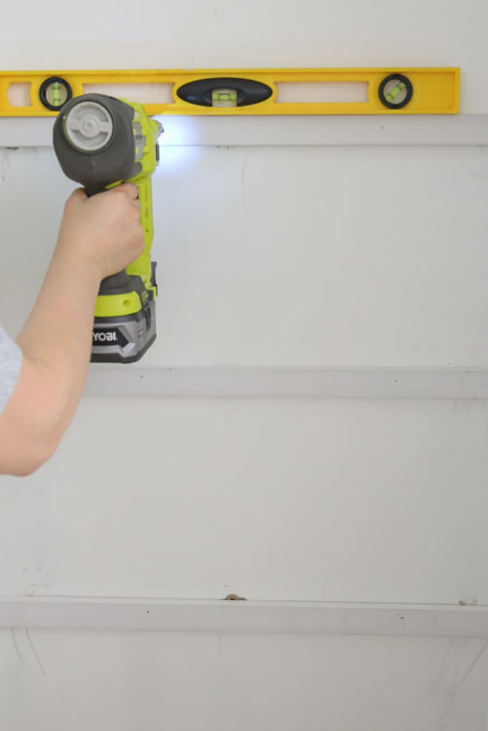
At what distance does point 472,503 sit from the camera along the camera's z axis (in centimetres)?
177

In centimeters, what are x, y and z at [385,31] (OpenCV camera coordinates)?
(26, -61, 170)

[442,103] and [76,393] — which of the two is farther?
[442,103]

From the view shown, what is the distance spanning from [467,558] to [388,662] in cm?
26

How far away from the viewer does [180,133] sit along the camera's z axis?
1.70 m

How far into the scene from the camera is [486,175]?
172cm

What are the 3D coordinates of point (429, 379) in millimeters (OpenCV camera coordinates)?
(356, 27, 1735)

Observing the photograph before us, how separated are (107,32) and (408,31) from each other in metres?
0.55

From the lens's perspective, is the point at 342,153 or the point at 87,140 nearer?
the point at 87,140

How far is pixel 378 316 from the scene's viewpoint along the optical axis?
5.75ft

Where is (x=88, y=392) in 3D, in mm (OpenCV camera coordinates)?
(-304, 52, 1770)

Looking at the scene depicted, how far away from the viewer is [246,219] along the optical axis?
1744 mm

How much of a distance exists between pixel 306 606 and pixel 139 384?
0.55 meters

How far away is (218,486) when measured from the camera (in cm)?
179

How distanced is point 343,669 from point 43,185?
1123 mm

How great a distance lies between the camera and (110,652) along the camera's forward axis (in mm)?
1813

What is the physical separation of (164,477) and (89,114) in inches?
32.1

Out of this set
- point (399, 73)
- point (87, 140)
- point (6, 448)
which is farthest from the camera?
point (399, 73)

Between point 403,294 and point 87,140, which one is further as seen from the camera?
point 403,294

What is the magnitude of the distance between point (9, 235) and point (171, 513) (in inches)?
24.8

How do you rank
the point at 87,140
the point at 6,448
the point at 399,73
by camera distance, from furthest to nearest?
1. the point at 399,73
2. the point at 87,140
3. the point at 6,448

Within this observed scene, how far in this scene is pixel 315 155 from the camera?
5.66ft

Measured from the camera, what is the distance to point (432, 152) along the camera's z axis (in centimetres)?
172
